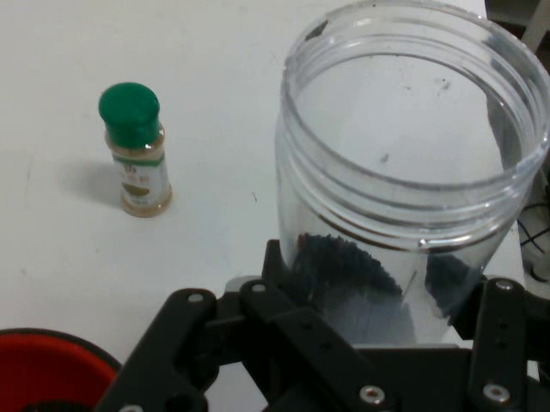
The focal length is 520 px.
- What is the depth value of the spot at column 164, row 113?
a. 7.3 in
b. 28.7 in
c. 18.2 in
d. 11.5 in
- c.
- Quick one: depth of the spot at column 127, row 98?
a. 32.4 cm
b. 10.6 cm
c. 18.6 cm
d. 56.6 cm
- a.
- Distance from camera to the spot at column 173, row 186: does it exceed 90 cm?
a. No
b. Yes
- a.
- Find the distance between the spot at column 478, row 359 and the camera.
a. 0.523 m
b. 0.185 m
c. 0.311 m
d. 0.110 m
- d.
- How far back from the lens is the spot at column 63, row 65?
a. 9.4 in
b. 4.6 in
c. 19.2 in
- c.
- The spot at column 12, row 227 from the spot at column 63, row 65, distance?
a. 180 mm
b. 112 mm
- a.
